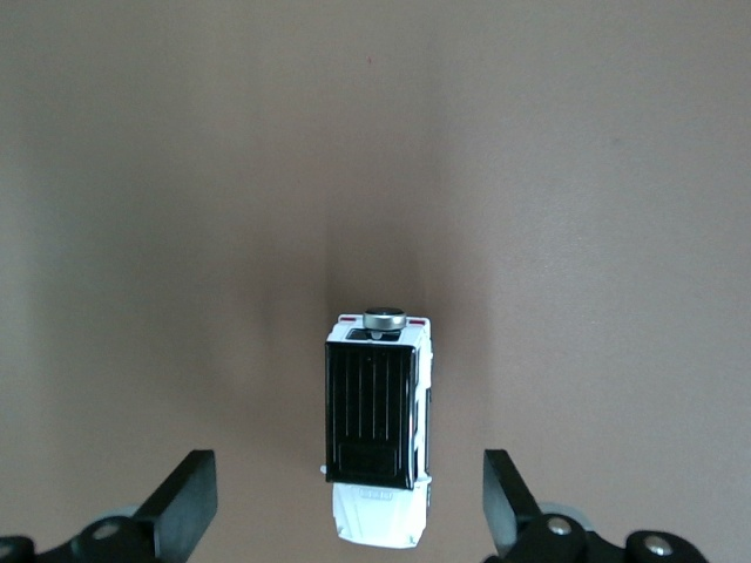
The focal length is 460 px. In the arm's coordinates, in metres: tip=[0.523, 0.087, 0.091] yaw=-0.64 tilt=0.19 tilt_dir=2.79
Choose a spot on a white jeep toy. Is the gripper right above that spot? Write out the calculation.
White jeep toy: pixel (379, 351)
Where the gripper would land: (375, 406)
Offset right in the picture ≈ 0.002 m
Offset up in the picture ≈ 0.026 m
Picture right, in the arm's axes = (cos(yaw), sin(yaw)) = (cos(-0.64), sin(-0.64)) = (0.802, -0.597)
Picture up, in the arm's axes = (-sin(yaw), cos(yaw)) = (0.597, 0.802)
Move = offset right × picture right + offset up × picture up = 0.002 × (0.802, -0.597) + 0.026 × (0.597, 0.802) = (0.017, 0.020) m
Target = tip + move = (0.523, 0.087) + (0.017, 0.020) = (0.540, 0.107) m
Distance to move = √(0.017² + 0.020²) = 0.026 m
Lined up (within 0.02 m)? 0.026 ≥ 0.02, so no
